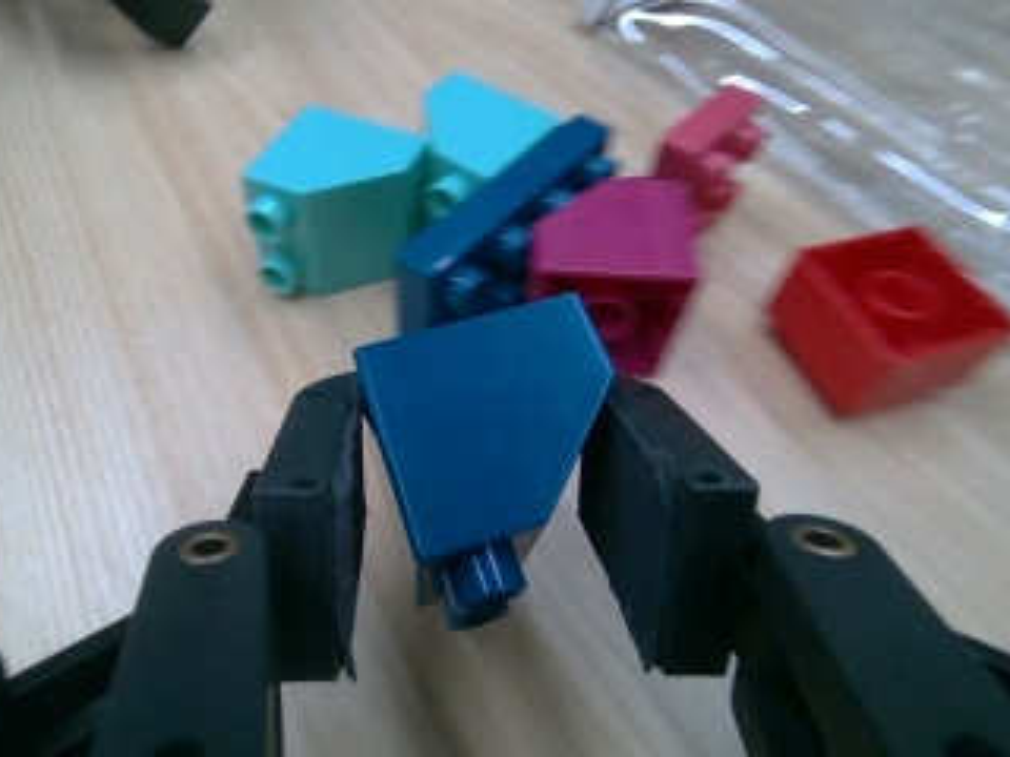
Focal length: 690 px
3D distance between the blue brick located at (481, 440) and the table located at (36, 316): 12.6 centimetres
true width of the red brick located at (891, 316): 3.7 centimetres
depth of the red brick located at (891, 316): 13.6 centimetres
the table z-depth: 16.0 centimetres
